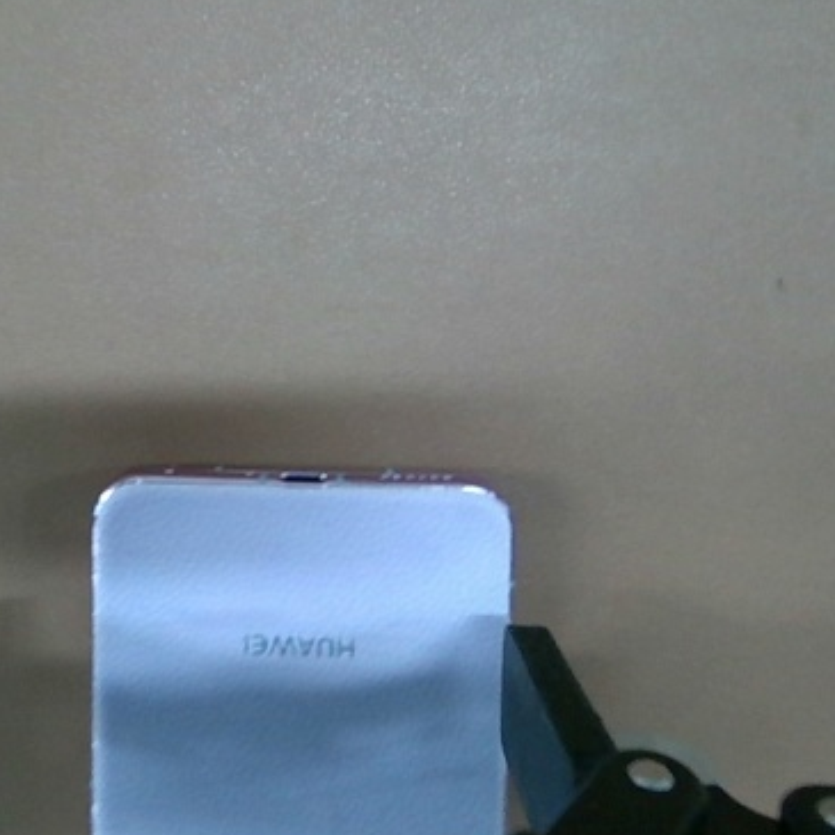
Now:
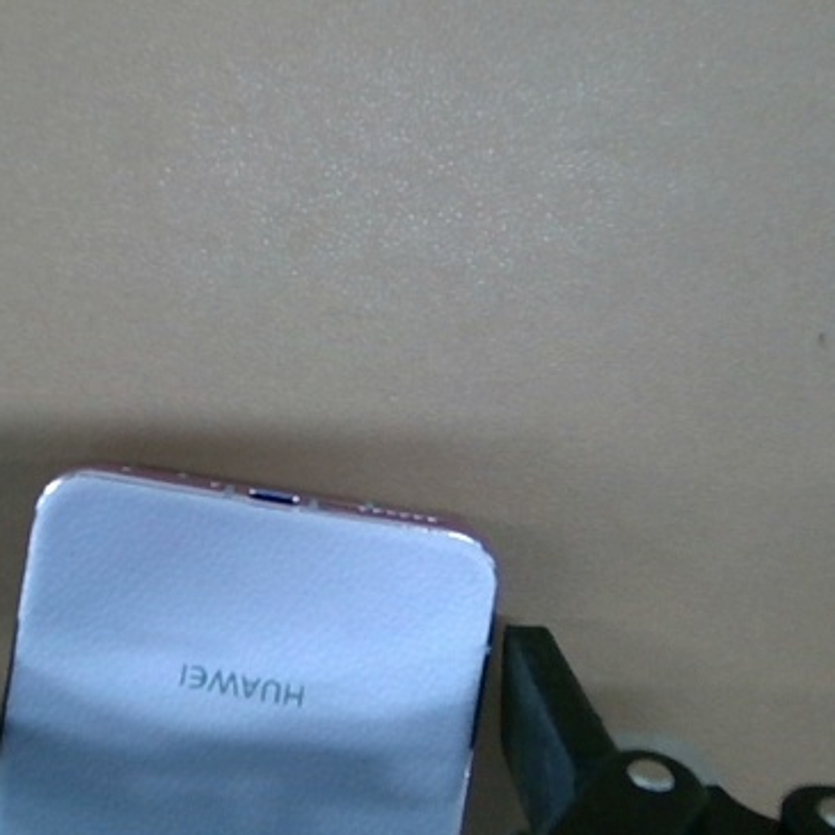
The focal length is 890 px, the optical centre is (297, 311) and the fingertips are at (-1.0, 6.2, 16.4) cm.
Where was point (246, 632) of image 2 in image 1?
[296, 599]
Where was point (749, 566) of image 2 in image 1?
[731, 495]
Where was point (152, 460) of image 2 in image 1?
[188, 455]
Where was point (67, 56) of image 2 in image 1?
[58, 100]
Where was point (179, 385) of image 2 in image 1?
[202, 388]
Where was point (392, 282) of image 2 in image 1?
[381, 275]
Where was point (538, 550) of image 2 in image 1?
[545, 493]
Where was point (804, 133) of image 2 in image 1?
[747, 95]
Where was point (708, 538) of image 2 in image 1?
[692, 473]
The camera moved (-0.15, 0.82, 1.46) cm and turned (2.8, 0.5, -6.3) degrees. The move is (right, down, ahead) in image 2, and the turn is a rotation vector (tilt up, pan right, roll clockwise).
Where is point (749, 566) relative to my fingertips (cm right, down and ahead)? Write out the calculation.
Same point in image 1: (731, 495)
Lens distortion: small
Corrected for the turn = (731, 495) rotated by (-2.8, -0.5, 6.3) degrees = (702, 587)
Disparity in x = 702 − 749 = -47 px
Pixels from centre = 702 − 297 = 405 px
Depth = (focal length × move right − pixels from centre × move ahead) / disparity = (890 × (-0.15) − 405 × 1.46) / (-47) = (-133.5 − 591.3) / (-47) = -724.8 / (-47) = 15.4 cm
Right of the camera = (x − centre x) × depth / focal length = (749 − 297) × 15.4 / 890 = 7.8 cm
Down from the camera = (y − centre y) × depth / focal length = (566 − 311) × 15.4 / 890 = 4.4 cm
Offset = (right, down, depth) − fingertips = (7.8, 4.4, 15.4) − (-1.0, 6.2, 16.4) = (8.8, -1.8, -1.0) cm
Between the fingers? no
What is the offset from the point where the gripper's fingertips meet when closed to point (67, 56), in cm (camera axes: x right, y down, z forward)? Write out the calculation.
Same point in image 1: (58, 100)
Lens distortion: small
Corrected for the turn = (58, 100) rotated by (-2.8, -0.5, 6.3) degrees = (74, 120)
Disparity in y = 120 − 56 = 64 px
Pixels from centre = 120 − 311 = -191 px
Depth = (focal length × move down − pixels from centre × move ahead) / disparity = (890 × 0.82 − (-191) × 1.46) / 64 = (729.8 − (-278.86)) / 64 = 1008.66 / 64 = 15.8 cm
Right of the camera = (x − centre x) × depth / focal length = (67 − 297) × 15.8 / 890 = -4.1 cm
Down from the camera = (y − centre y) × depth / focal length = (56 − 311) × 15.8 / 890 = -4.5 cm
Offset = (right, down, depth) − fingertips = (-4.1, -4.5, 15.8) − (-1.0, 6.2, 16.4) = (-3.1, -10.7, -0.6) cm
Between the fingers? no
